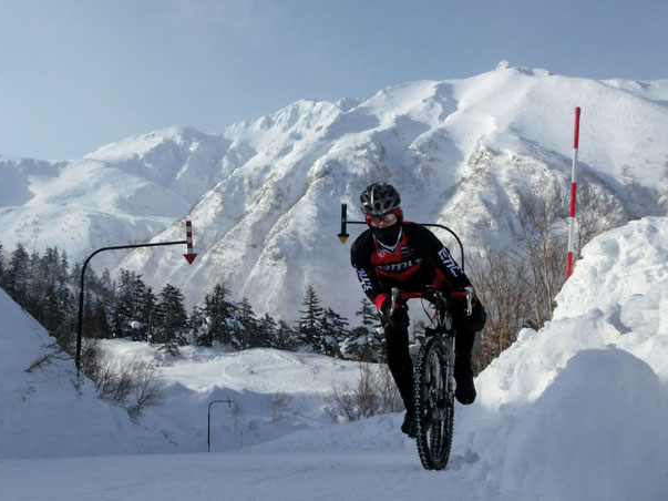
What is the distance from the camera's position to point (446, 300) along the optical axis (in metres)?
5.13

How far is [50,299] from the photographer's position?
68990mm

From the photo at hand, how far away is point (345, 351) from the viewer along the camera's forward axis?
74.7 metres

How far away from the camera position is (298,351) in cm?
7478

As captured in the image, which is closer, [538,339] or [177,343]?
[538,339]

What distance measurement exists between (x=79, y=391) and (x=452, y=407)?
12.6m

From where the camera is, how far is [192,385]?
186 feet

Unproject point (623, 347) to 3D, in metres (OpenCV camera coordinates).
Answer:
(3.32, 1.11, 6.47)

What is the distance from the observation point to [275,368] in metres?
64.9

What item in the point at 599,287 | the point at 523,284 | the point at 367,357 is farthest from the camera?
the point at 367,357

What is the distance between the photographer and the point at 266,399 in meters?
53.7

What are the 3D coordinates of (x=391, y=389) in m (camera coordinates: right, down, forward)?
(3.98, 9.60, 38.97)

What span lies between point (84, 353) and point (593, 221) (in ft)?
109

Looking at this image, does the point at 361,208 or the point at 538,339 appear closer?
the point at 361,208

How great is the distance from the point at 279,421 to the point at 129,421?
34381mm

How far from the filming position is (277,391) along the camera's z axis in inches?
2214

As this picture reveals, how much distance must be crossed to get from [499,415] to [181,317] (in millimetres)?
75701

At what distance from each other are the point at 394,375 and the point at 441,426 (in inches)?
27.0

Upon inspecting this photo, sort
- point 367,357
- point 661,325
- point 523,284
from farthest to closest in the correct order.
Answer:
point 367,357, point 523,284, point 661,325

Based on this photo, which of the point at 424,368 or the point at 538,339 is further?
the point at 538,339

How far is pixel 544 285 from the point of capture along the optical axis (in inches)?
1115

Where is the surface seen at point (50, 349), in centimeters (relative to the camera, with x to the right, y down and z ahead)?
(-774, 271, 1548)

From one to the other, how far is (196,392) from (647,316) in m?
49.8
